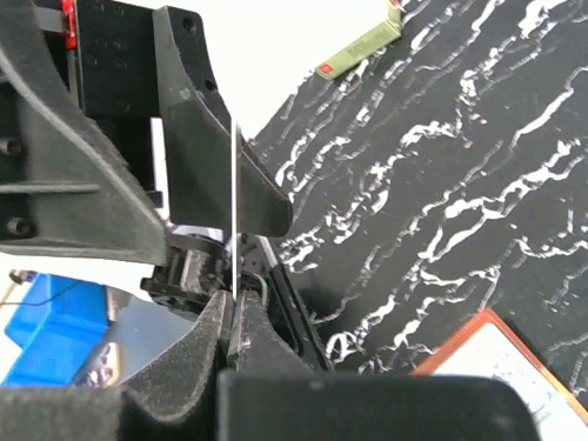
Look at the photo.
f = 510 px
Operator: does the orange cover at 478,328 fall within 50cm of gripper tips
Reply YES or NO.
Robot: YES
